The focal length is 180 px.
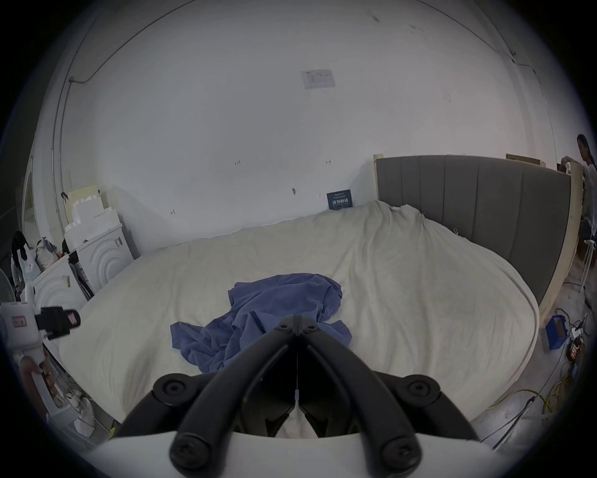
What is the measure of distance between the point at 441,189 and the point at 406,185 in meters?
0.250

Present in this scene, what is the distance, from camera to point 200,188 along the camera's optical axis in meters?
1.127

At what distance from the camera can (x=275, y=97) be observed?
0.937m

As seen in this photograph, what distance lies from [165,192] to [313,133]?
1.209 meters

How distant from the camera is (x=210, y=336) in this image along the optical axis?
343 mm

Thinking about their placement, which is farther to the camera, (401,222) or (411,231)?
(401,222)

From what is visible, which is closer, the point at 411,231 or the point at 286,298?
the point at 286,298

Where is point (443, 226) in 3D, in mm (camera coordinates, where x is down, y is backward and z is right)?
(-47, -501, 525)

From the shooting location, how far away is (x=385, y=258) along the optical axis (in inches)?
19.47

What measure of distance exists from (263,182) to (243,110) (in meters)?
0.539

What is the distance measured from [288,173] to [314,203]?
27.6cm

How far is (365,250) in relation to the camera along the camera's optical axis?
560mm

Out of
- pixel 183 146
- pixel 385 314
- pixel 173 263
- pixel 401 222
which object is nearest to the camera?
pixel 385 314

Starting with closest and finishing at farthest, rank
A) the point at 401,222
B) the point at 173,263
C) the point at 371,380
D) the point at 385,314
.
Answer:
the point at 371,380
the point at 385,314
the point at 401,222
the point at 173,263

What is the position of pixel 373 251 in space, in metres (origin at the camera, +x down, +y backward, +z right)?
(0.040, -0.540, 0.244)

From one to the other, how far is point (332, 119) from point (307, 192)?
21.76 inches

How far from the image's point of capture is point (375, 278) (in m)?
0.432

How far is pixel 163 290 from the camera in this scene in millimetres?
564

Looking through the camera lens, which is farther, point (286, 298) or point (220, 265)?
point (220, 265)

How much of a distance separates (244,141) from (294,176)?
422 millimetres

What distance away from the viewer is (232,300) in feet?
1.499

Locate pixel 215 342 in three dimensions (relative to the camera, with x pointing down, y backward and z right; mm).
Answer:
(234, -328, -190)

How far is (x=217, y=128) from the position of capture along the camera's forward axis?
3.232ft
